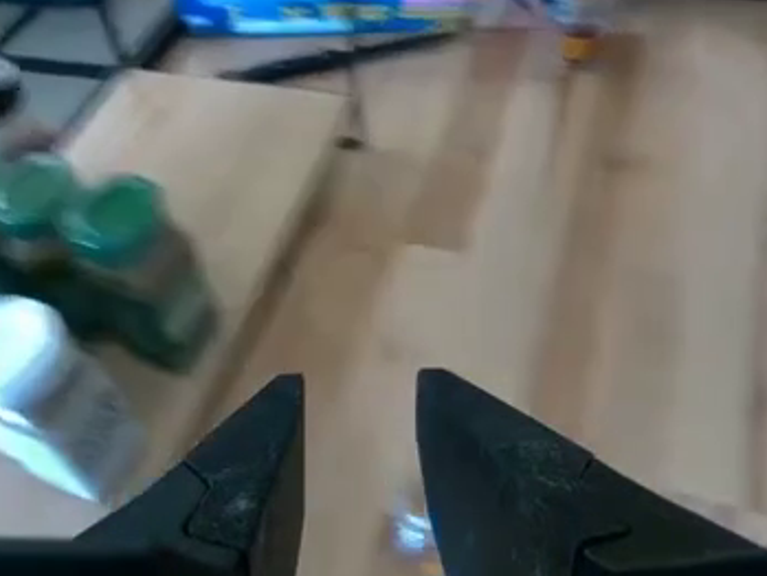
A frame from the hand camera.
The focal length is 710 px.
toward the wooden board near (227, 141), the camera-relative depth direction for the jar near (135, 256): farther
The vertical direction in the picture that takes the jar to the wooden board near (227, 141) is up.
In order to be centred horizontally, the jar would have to be shifted to the right.
